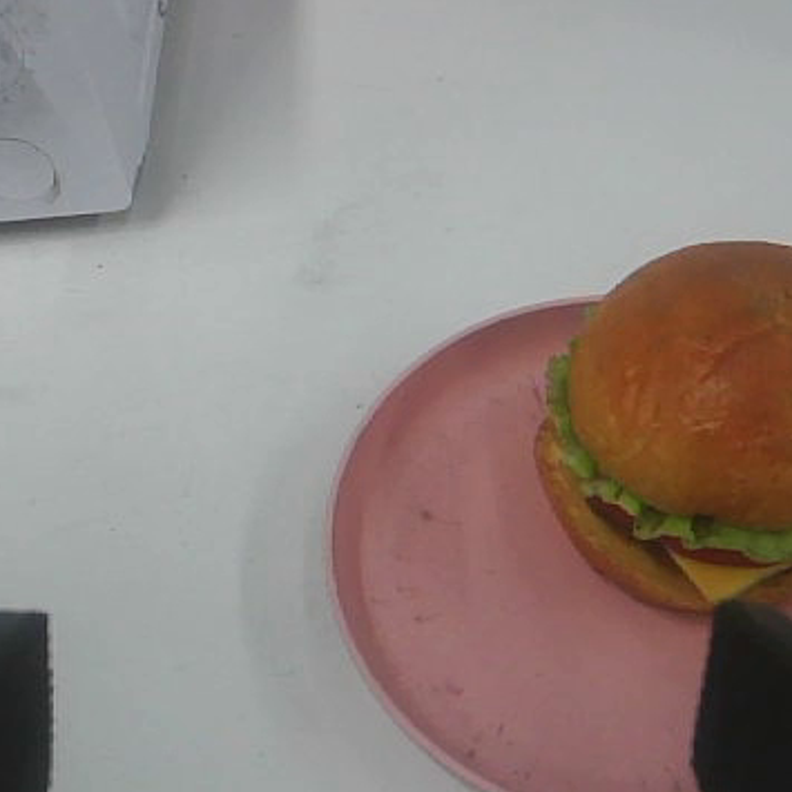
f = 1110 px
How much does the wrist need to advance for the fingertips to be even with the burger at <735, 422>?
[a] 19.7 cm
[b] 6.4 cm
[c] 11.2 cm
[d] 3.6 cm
a

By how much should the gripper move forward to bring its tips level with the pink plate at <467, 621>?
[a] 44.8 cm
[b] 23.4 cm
b

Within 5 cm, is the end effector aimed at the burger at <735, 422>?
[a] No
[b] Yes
a

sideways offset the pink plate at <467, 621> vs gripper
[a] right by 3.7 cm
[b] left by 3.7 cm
a

